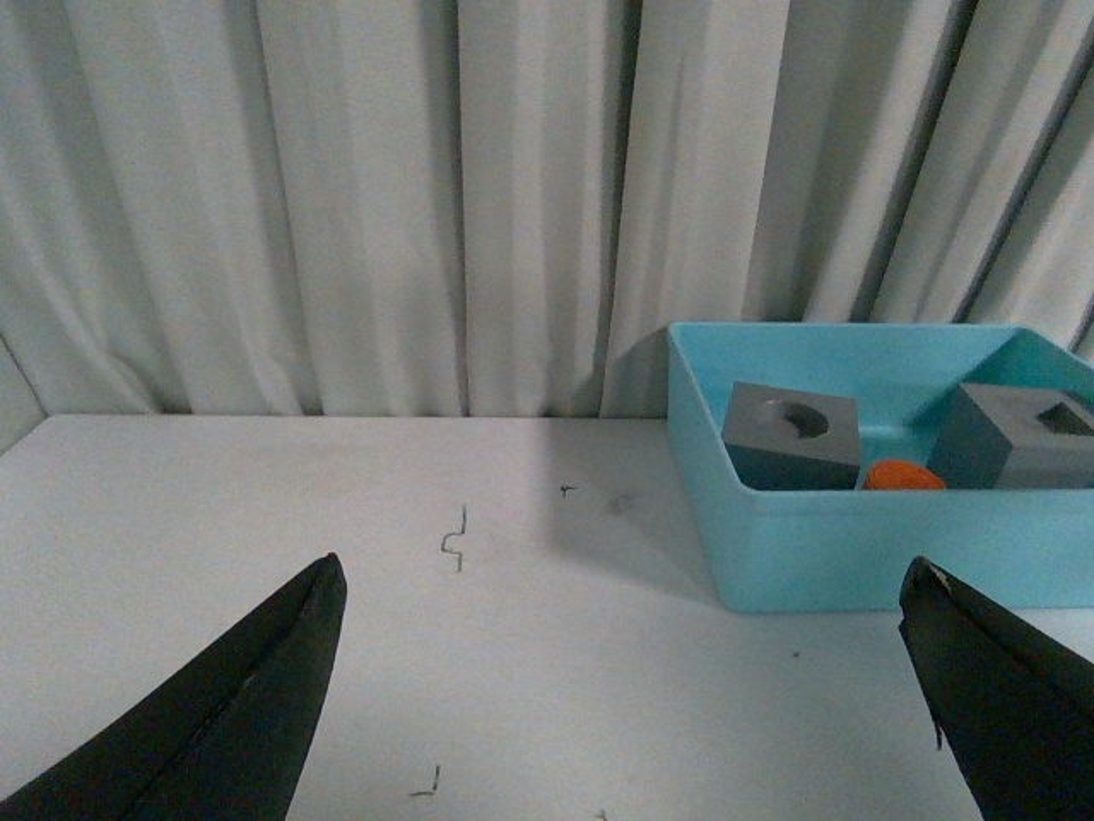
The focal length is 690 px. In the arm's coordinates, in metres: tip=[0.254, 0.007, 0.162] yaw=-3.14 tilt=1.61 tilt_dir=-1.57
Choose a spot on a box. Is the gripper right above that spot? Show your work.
Box: pixel (783, 548)
Spot straight below the gripper: below the picture
Error right in the picture ≈ 0.136 m
Error up in the picture ≈ 0.234 m
Picture right, in the arm's axes = (cos(yaw), sin(yaw)) = (cos(-3.14), sin(-3.14)) = (-1.000, -0.002)
Picture up, in the arm's axes = (-sin(yaw), cos(yaw)) = (0.002, -1.000)
Move = error right × picture right + error up × picture up = 0.136 × (-1.000, -0.002) + 0.234 × (0.002, -1.000) = (-0.136, -0.234) m
New position = tip + move = (0.254, 0.007) + (-0.136, -0.234) = (0.118, -0.227) m
Distance to move = √((-0.136)² + (-0.234)²) = 0.271 m
Lined up (within 0.02 m)? 0.271 ≥ 0.02, so no
